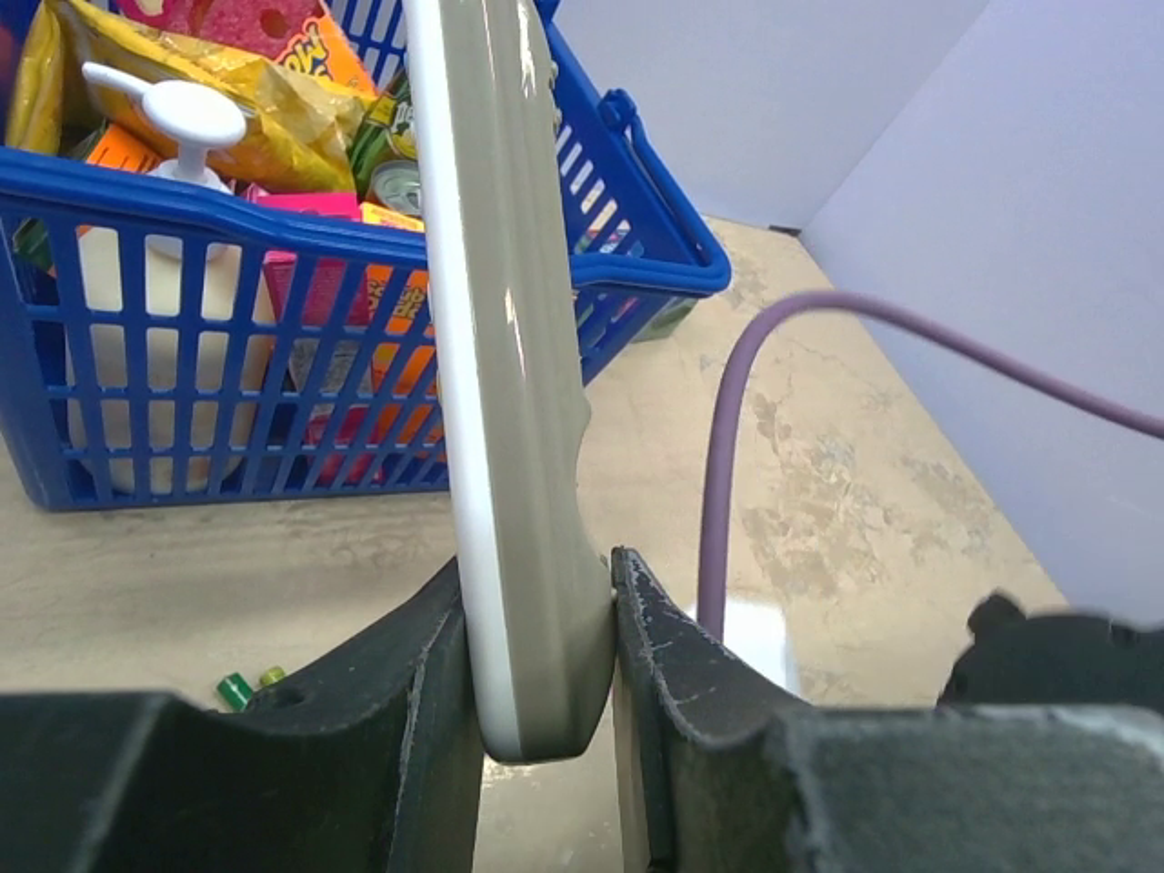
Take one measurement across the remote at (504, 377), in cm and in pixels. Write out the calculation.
Actual span ≈ 2.2 cm
Edge pixels: (439, 385), (580, 369)
Apparent span = sqrt((580 - 439)^2 + (385 - 369)^2) = 142 px
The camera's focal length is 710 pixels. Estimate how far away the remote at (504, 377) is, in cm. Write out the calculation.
Depth = focal length * actual span / apparent span = 710 * 2.2 / 142 = 11.0 cm
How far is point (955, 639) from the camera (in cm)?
57.8
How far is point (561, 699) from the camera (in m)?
0.099
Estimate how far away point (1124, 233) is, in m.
0.697
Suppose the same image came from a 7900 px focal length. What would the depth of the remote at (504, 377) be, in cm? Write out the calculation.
Depth = focal length * actual span / apparent span = 7900 * 2.2 / 142 = 122.4 cm
